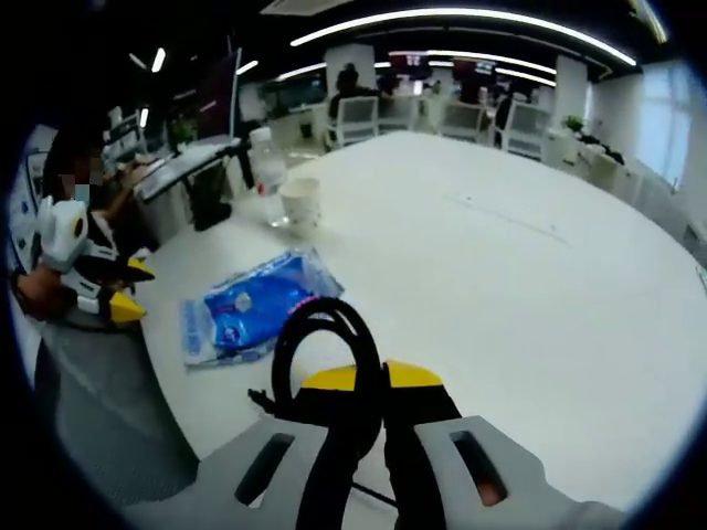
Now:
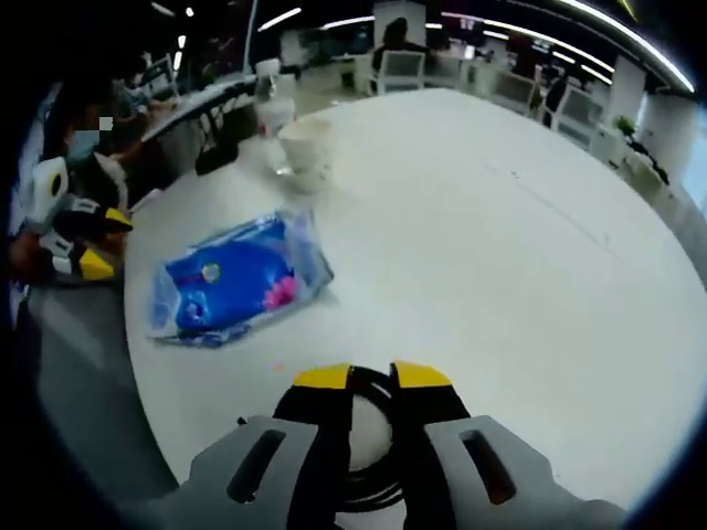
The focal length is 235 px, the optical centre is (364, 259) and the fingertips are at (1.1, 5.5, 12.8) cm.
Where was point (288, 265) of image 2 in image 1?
[307, 290]
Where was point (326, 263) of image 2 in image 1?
[337, 284]
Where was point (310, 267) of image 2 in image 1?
[325, 289]
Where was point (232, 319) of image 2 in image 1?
[266, 336]
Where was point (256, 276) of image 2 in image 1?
[281, 301]
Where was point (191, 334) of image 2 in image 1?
[230, 353]
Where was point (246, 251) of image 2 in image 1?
[272, 282]
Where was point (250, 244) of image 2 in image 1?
[274, 276]
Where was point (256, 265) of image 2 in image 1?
[280, 293]
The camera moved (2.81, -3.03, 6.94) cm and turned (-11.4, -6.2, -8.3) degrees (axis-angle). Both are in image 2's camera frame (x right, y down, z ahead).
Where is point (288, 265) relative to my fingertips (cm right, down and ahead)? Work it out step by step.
Match in image 1: (307, 290)
Lens distortion: small
With the camera's turn undone = (307, 290) rotated by (11.4, 6.2, 8.3) degrees = (333, 236)
Disparity in x = 333 - 288 = 45 px
Pixels from centre = 333 - 364 = -31 px
Depth = (focal length * move right - pixels from centre * move ahead) / disparity = (235 * 2.81 - (-31) * 6.94) / 45 = (660.35 - (-215.14)) / 45 = 875.49 / 45 = 19.5 cm
Right of the camera: about -6.5 cm
Down from the camera: about 0.5 cm
From the fingertips = (right, down, depth) - fingertips = (-6.5, 0.5, 19.5) - (1.1, 5.5, 12.8) = (-7.6, -5.0, 6.7) cm
Between the fingers? no
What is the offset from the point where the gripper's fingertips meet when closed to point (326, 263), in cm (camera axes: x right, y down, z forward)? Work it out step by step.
Match in image 1: (337, 284)
Lens distortion: small
With the camera's turn undone = (337, 284) rotated by (11.4, 6.2, 8.3) degrees = (363, 235)
Disparity in x = 363 - 326 = 37 px
Pixels from centre = 363 - 364 = -1 px
Depth = (focal length * move right - pixels from centre * move ahead) / disparity = (235 * 2.81 - (-1) * 6.94) / 37 = (660.35 - (-6.94)) / 37 = 667.29 / 37 = 18.0 cm
Right of the camera = (x - centre x) * depth / focal length = (326 - 364) * 18.0 / 235 = -2.9 cm
Down from the camera = (y - centre y) * depth / focal length = (263 - 259) * 18.0 / 235 = 0.3 cm
From the fingertips = (right, down, depth) - fingertips = (-2.9, 0.3, 18.0) - (1.1, 5.5, 12.8) = (-4.0, -5.2, 5.2) cm
Between the fingers? no
